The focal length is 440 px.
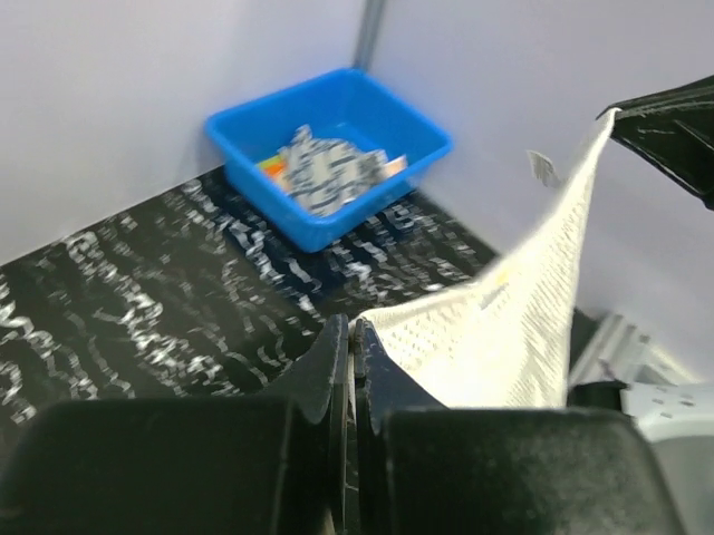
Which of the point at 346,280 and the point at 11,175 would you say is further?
the point at 346,280

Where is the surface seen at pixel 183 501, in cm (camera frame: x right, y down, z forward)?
(-1.2, 1.6, 3.0)

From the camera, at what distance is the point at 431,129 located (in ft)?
2.898

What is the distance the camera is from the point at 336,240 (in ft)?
2.671

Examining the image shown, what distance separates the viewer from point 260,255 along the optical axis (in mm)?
760

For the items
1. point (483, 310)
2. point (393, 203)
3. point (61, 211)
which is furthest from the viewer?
point (393, 203)

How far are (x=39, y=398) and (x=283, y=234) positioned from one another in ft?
1.422

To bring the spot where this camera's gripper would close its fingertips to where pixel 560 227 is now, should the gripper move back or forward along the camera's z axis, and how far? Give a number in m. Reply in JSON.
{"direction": "forward", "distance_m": 0.065}

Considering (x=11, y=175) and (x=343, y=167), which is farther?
(x=343, y=167)

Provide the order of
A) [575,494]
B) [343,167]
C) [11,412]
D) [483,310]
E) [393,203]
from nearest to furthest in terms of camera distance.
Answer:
[575,494] → [483,310] → [11,412] → [343,167] → [393,203]

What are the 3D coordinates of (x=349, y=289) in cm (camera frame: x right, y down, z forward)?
(-1.6, 3.1, 75.9)

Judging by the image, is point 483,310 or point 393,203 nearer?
point 483,310

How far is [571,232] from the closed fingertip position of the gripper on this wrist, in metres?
0.136

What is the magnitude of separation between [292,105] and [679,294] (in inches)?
31.49

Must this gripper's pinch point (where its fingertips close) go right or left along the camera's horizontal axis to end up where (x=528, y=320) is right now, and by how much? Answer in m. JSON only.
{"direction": "right", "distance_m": 0.090}

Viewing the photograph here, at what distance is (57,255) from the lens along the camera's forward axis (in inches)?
26.65

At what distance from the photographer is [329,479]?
68 millimetres

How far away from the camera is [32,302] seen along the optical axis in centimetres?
62.7

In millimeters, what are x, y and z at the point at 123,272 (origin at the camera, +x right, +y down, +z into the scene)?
(-373, 1, 685)

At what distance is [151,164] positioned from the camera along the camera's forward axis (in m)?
0.733

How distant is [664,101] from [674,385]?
2.434 ft

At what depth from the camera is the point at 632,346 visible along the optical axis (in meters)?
0.819

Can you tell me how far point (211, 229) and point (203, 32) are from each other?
31.0cm

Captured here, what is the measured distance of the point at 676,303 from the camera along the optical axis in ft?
2.536

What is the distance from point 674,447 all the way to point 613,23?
2.223 feet

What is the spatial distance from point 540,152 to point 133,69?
0.680 meters

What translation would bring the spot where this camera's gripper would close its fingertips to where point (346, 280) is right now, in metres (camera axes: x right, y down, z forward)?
(-0.020, -0.004, 0.619)
